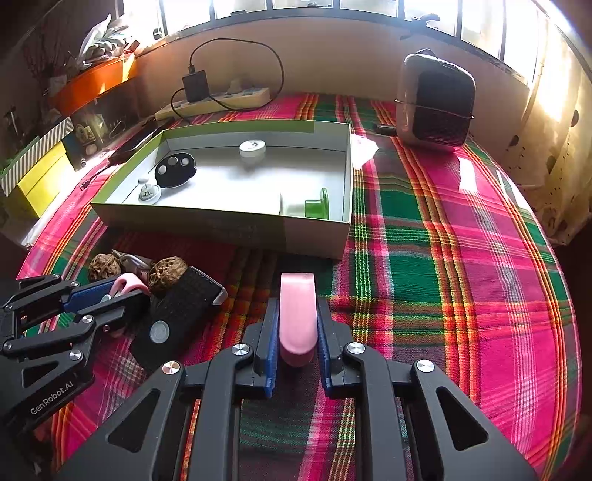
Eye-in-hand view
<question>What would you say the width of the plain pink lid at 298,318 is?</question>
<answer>About 1.8 centimetres across.</answer>
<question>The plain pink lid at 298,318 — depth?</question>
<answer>Roughly 10.2 centimetres.</answer>
